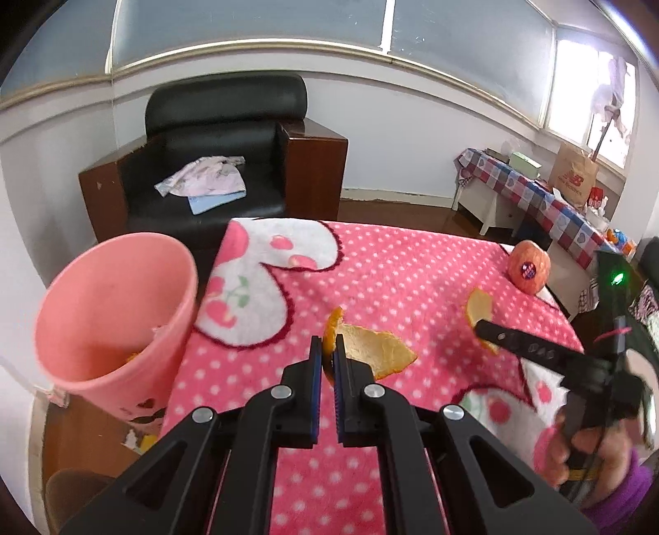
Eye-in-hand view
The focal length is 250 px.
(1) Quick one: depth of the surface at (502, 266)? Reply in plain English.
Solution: Roughly 14.1 inches.
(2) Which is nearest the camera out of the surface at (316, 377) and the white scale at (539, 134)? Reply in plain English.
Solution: This photo doesn't show any white scale.
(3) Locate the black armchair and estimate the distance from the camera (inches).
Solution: (223, 103), 35.6 inches
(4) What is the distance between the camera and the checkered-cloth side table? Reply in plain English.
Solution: It's roughly 40.3 inches from the lens.
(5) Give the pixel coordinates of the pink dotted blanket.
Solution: (391, 284)
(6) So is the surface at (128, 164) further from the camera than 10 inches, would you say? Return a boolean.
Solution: True
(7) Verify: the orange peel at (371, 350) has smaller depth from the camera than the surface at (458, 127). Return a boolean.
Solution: True
